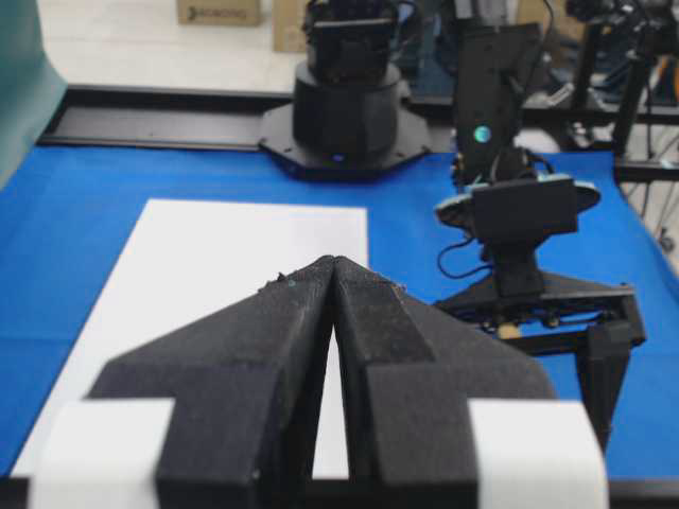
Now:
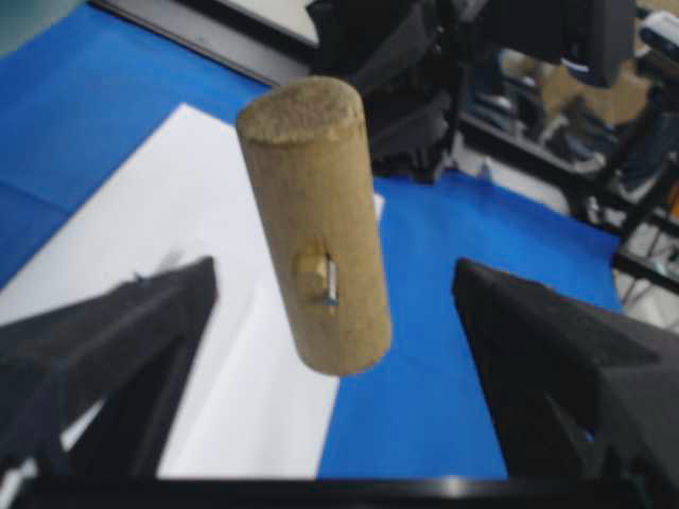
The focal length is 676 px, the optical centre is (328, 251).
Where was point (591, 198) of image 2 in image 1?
[576, 124]
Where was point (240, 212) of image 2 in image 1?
[231, 277]
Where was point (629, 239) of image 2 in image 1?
[626, 147]
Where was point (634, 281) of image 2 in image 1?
[647, 187]
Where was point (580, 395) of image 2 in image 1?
on the gripper
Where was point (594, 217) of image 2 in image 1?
[583, 141]
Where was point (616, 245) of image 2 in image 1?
[612, 159]
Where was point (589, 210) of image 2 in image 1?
[576, 136]
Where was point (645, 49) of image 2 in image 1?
out of view
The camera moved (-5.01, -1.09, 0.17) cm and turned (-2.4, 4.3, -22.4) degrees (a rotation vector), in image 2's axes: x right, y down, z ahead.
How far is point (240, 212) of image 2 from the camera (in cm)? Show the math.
Same point in image 1: (231, 277)
Lens distortion: small
Without the rotation = (231, 277) rotated by (2.4, -4.3, 22.4) degrees = (183, 200)
Disparity in x = 183 - 240 = -57 px
Pixels from centre = 183 - 328 = -145 px
Depth = (focal length * move right - pixels from centre * move ahead) / disparity = (676 * (-5.01) - (-145) * 0.17) / (-57) = (-3386.76 - (-24.65)) / (-57) = -3362.11 / (-57) = 59.0 cm
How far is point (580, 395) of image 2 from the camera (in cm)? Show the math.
Same point in image 1: it moves with the camera, so can't triangulate
Depth by eye: about 9.6 cm
